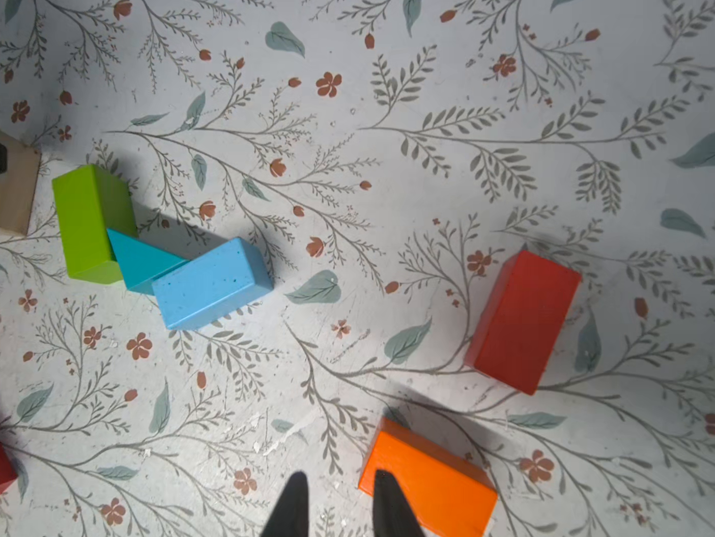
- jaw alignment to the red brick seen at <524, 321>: Right 0.086 m, up 0.005 m.
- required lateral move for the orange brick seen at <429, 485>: Right.
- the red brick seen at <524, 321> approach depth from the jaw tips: 0.081 m.
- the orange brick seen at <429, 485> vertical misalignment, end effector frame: Down 0.058 m.
